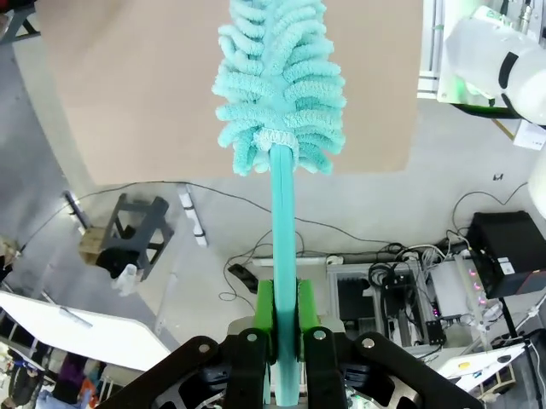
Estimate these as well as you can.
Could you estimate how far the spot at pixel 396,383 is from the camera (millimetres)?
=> approximately 83 millimetres
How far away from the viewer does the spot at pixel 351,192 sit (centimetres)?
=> approximately 160.7 centimetres
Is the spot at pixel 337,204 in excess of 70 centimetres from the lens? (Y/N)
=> Y
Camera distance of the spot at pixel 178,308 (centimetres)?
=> approximately 265.4 centimetres
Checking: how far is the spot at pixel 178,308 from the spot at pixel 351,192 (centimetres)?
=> approximately 193.8 centimetres
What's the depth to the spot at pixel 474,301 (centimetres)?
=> approximately 155.6 centimetres
